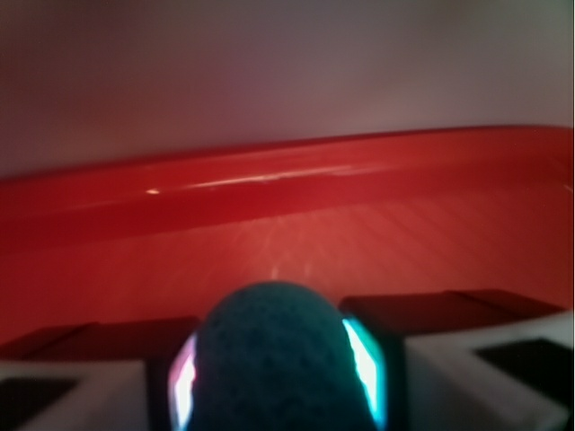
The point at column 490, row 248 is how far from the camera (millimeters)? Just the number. 118
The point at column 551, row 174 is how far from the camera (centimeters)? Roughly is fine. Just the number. 13
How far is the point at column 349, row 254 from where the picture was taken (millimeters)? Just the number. 112
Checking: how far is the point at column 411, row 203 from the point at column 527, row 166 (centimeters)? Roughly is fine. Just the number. 6
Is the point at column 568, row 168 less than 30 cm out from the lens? Yep.
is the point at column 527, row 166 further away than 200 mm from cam Nope.
